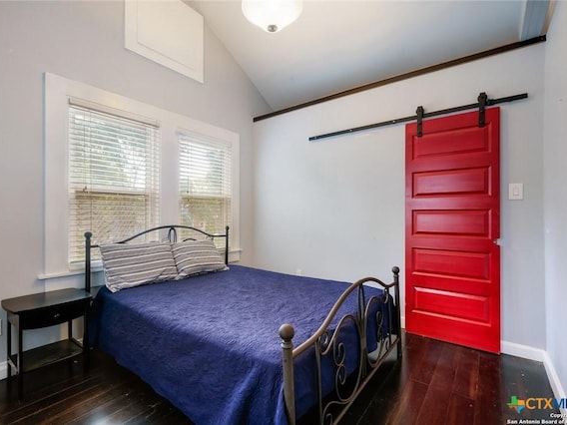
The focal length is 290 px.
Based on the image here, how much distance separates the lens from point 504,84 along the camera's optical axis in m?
2.46

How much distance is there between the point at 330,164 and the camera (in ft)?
11.2

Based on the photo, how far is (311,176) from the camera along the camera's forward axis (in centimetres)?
359

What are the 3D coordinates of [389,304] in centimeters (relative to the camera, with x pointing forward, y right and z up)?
(224, 82, -71)

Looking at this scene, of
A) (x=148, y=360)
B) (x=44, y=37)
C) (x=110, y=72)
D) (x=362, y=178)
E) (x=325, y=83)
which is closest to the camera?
(x=148, y=360)

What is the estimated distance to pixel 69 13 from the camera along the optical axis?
7.50 ft

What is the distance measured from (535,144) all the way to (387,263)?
1575 millimetres

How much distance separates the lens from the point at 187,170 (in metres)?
3.22

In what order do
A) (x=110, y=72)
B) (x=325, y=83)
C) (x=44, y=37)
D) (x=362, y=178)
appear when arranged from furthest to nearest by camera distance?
(x=325, y=83)
(x=362, y=178)
(x=110, y=72)
(x=44, y=37)

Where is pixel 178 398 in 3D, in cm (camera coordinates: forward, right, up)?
(151, -57, -100)

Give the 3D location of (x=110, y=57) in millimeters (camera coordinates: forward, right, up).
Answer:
(2545, -1582, 1415)

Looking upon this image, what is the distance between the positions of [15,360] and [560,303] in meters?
3.59

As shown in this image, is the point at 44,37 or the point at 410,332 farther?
the point at 410,332

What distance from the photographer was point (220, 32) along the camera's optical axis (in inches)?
141

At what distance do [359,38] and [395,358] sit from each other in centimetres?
317

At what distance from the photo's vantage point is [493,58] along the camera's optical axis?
2.51m

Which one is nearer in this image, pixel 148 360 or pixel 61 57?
pixel 148 360

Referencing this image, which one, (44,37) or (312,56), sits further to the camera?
(312,56)

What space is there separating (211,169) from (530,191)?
3123 millimetres

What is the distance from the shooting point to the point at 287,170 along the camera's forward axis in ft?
12.5

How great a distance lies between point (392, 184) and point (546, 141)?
46.2 inches

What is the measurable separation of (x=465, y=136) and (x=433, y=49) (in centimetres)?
112

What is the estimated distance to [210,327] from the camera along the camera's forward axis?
60.6 inches
